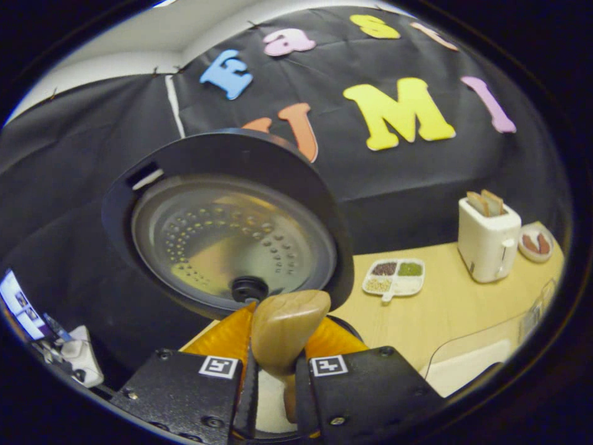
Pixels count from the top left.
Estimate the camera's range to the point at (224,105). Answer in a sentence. It's 72.9 centimetres away.
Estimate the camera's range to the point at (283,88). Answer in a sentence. It's 66.1 centimetres away.
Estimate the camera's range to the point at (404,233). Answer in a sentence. It's 68.3 centimetres away.
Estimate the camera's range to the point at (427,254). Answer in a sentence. It's 54.1 centimetres away.
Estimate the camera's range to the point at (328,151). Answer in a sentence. It's 70.4 centimetres away.
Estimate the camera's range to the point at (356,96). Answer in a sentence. It's 59.8 centimetres away.
